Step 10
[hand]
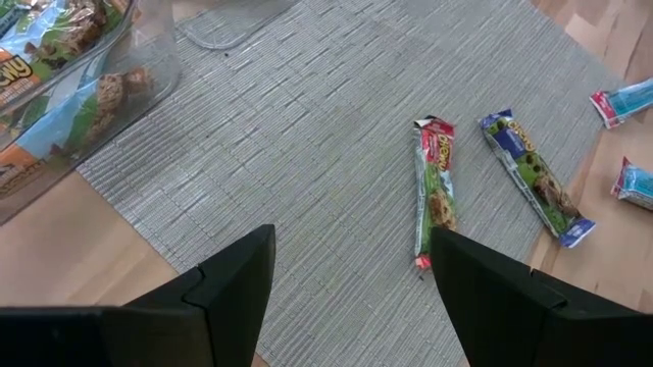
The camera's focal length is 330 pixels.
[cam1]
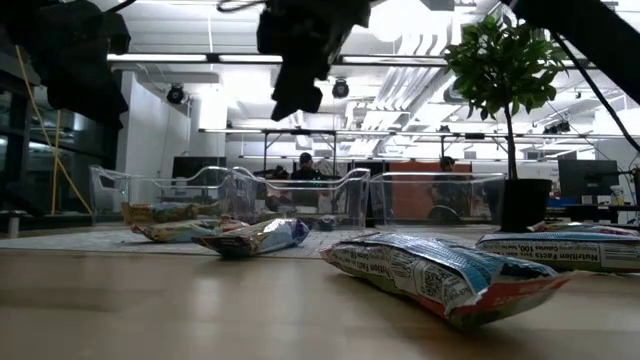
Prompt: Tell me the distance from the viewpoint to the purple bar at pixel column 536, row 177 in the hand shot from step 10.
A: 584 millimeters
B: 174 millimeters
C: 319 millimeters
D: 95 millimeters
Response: C

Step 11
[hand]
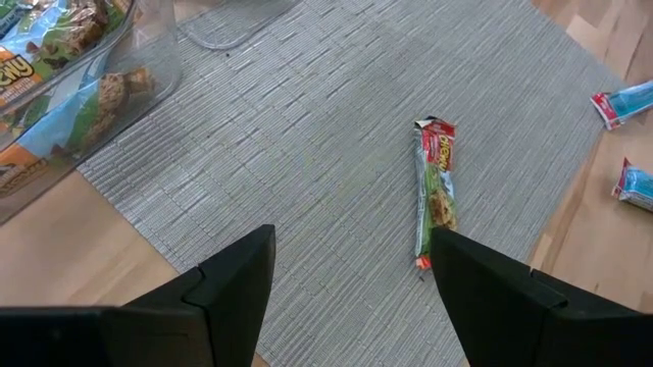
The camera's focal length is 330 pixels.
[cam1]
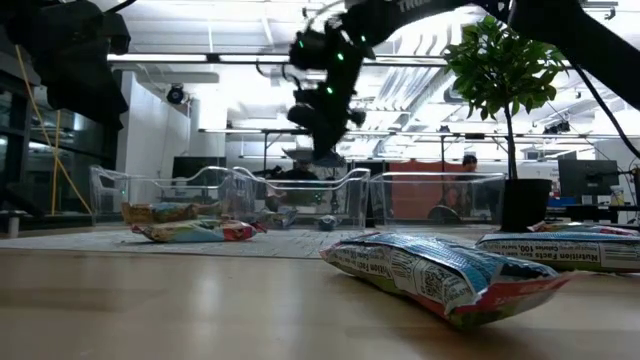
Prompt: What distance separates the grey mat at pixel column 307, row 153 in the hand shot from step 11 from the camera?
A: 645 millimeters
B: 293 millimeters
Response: B

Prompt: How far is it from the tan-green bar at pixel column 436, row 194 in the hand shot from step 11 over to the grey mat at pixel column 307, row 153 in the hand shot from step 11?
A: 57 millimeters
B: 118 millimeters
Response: B

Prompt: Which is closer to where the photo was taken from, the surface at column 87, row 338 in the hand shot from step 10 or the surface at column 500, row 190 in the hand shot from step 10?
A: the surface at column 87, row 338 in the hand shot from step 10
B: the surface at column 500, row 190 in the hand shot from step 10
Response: A

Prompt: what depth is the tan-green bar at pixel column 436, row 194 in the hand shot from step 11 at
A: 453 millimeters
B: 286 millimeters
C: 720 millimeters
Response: B

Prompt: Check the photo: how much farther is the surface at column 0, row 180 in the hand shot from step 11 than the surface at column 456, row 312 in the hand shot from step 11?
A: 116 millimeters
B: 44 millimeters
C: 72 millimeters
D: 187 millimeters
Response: A

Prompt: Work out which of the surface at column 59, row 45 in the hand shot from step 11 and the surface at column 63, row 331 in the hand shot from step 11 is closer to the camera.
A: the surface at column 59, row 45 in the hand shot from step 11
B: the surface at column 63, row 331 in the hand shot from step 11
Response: B

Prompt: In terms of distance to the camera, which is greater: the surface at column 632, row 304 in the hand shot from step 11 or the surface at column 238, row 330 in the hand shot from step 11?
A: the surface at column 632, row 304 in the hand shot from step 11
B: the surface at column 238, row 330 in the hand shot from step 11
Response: A

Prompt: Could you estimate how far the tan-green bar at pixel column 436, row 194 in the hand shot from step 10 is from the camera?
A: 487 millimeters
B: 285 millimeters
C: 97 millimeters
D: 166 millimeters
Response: B

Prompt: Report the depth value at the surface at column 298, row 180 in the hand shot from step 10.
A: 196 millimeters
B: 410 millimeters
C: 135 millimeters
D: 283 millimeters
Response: D

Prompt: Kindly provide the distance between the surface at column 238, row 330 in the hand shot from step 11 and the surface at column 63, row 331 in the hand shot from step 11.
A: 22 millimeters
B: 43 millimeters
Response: B

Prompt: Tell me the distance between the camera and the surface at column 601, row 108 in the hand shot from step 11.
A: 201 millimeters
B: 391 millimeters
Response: B

